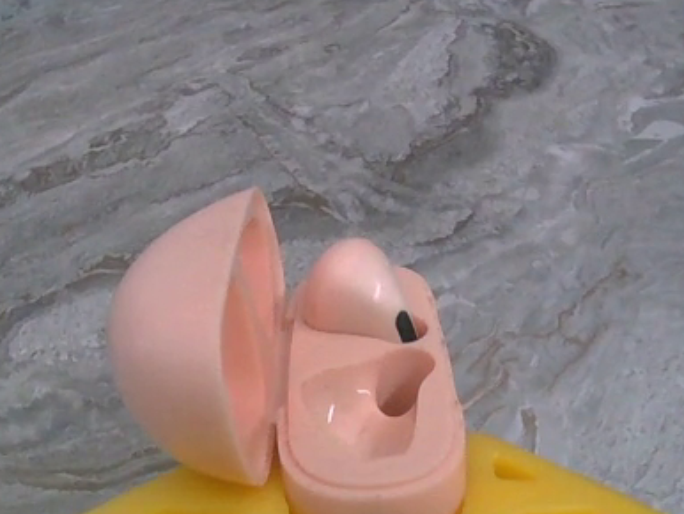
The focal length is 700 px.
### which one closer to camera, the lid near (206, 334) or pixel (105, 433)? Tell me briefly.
The lid near (206, 334), it seems.

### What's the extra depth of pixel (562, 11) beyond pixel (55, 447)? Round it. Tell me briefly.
Depth difference is 27 cm.

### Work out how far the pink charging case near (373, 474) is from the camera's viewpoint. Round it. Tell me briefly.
7 cm or so.

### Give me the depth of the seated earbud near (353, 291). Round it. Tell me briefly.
Around 9 cm.

